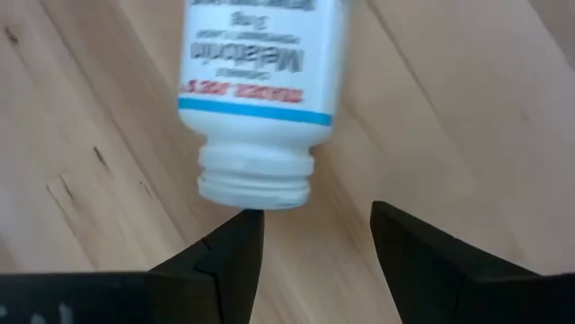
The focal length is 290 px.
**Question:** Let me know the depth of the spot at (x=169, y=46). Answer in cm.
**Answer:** 12.8 centimetres.

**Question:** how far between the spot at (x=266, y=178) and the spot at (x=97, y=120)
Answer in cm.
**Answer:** 10.4 centimetres.

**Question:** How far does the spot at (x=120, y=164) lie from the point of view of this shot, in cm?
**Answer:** 13.9 centimetres.

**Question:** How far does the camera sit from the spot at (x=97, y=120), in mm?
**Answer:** 139 millimetres.

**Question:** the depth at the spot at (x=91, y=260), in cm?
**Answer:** 14.8 centimetres.

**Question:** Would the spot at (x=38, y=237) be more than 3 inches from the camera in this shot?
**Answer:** Yes.

